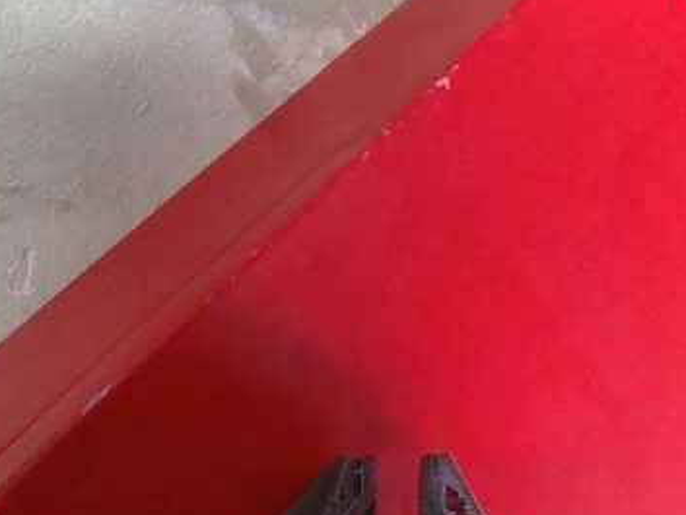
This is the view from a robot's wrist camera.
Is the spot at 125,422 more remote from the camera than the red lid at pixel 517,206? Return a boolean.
false

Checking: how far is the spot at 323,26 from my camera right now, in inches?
8.8

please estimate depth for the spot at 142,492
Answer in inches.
5.0

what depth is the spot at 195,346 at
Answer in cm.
13.1

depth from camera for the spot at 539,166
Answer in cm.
17.4

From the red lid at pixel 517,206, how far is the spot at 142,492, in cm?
9.2

